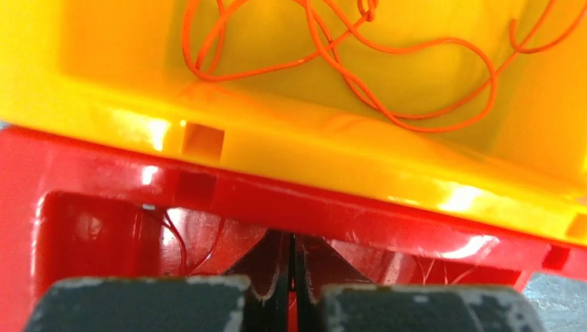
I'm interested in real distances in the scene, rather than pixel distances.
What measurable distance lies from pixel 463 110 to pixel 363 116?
4.8 centimetres

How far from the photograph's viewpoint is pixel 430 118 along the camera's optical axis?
14.6cm

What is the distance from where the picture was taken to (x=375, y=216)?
72mm

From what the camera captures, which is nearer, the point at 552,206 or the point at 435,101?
the point at 552,206

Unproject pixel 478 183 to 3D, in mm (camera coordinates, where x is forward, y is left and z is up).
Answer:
(71, -39, -4)

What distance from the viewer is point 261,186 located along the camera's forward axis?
6.7cm

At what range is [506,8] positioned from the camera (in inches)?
5.37

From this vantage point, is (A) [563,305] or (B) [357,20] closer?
(B) [357,20]

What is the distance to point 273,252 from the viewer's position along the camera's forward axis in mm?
95

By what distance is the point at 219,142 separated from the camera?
0.064 meters

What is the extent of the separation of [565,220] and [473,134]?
78 mm

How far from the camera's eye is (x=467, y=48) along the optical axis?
14.0cm

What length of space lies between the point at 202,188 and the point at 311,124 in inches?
1.11

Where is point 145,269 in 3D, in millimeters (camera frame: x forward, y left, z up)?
(143, 63, -44)

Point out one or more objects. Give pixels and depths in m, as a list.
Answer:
- red bin [77, 174]: 0.061 m
- orange bin [289, 134]: 0.064 m

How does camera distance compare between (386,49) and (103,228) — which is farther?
(386,49)

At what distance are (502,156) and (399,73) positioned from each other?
0.188ft

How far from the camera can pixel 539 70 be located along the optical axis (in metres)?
0.130
